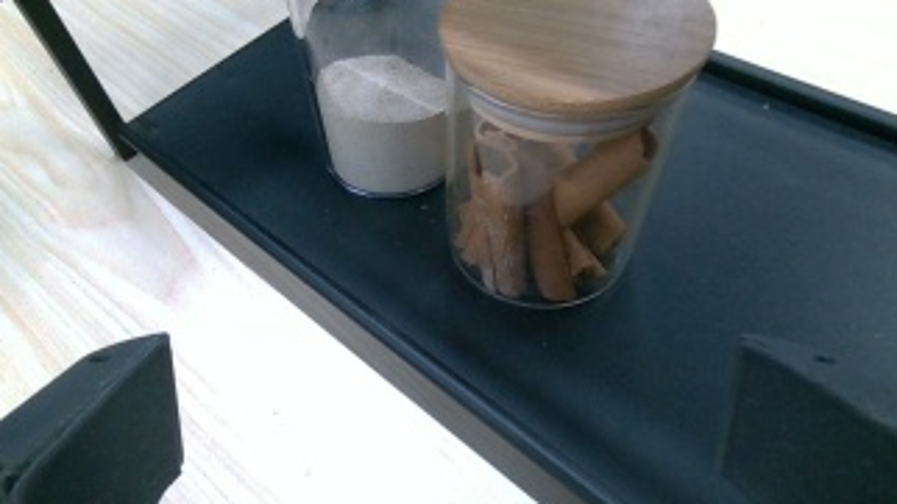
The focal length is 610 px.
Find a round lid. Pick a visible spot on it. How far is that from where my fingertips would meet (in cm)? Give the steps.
Where the fingertips would meet: pixel (442, 354), depth: about 11.2 cm
Round lid: pixel (575, 51), depth: about 14.4 cm
Forward = object depth - fingertip depth = 14.4 - 11.2 = 3.2 cm
Right of the fingertips: about 3.4 cm
Down from the fingertips: about -7.1 cm
Total distance = sqrt(forward^2 + right^2 + down^2) = sqrt(3.2^2 + 3.4^2 + (-7.1)^2) = 8.5 cm
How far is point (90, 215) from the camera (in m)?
0.268
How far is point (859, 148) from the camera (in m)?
0.230
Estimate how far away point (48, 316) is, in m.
0.240
